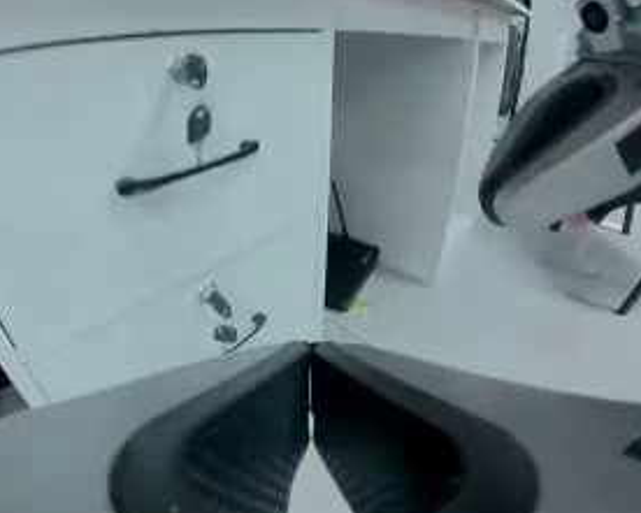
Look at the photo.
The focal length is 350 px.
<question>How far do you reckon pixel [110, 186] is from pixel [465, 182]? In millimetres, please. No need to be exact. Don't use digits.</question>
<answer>One thousand eighty-eight millimetres</answer>
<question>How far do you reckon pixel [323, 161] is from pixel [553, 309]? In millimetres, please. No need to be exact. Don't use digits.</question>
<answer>Eight hundred ninety-nine millimetres</answer>
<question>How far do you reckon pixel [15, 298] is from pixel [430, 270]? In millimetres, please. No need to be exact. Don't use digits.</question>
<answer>Nine hundred fifteen millimetres</answer>
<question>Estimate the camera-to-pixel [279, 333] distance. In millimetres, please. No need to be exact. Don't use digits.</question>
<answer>Four hundred sixteen millimetres</answer>
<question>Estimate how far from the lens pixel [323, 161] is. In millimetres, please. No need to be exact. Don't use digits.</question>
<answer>Three hundred forty-nine millimetres</answer>
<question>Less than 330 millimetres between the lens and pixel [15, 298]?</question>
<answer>Yes</answer>
